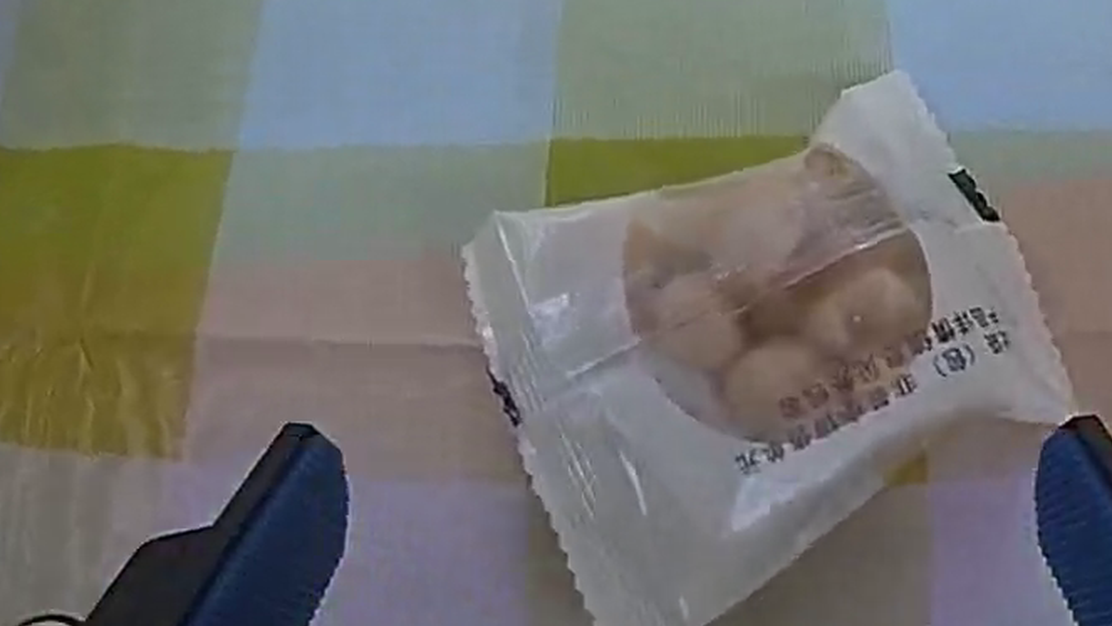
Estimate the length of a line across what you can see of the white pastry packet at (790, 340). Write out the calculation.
True size ≈ 7.6 cm
Endpoints: (521, 459), (1013, 242)
Size in the image = √((1013 - 521)² + (459 - 242)²) = 538 px
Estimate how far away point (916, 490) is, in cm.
13.8
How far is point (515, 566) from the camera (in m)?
0.136
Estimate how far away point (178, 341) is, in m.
0.152
